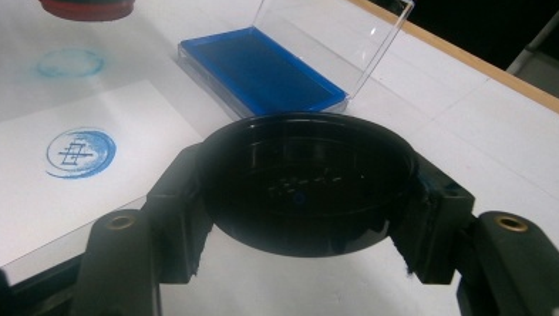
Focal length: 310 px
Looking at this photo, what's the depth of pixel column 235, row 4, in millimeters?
387 millimeters

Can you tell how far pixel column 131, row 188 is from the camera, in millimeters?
180 millimeters

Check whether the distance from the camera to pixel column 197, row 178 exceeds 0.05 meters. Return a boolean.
true

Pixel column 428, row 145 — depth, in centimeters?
26.1 centimeters

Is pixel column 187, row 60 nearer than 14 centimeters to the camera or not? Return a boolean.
false

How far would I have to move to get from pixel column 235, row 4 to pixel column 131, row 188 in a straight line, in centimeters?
29.8 centimeters

